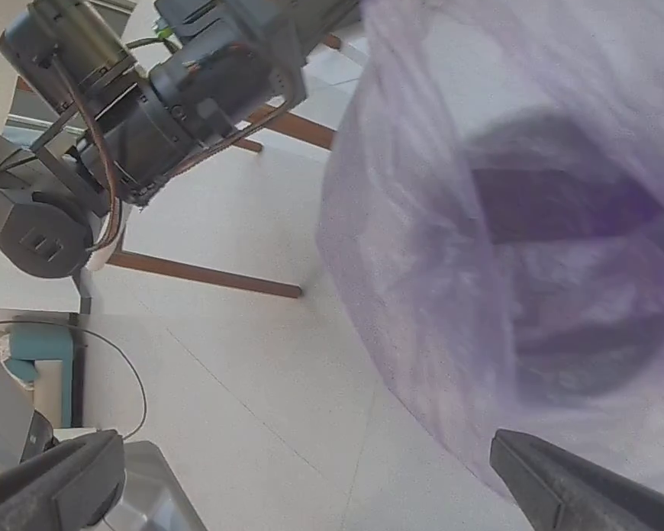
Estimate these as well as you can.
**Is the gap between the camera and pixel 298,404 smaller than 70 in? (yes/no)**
yes

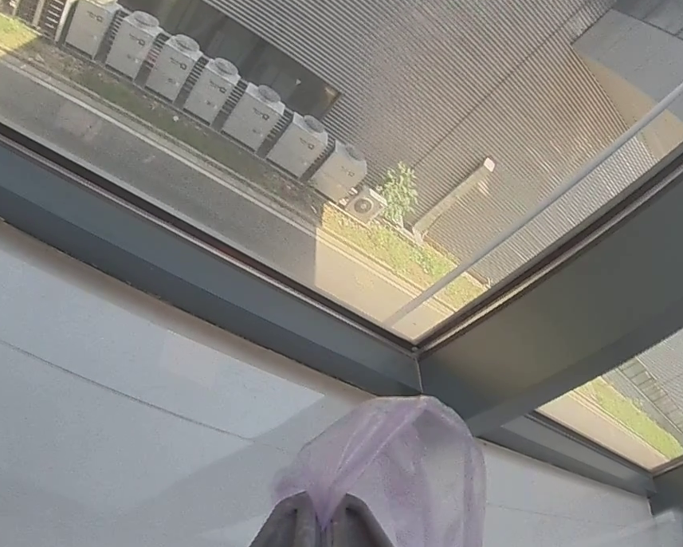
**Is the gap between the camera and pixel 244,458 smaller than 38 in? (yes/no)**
yes

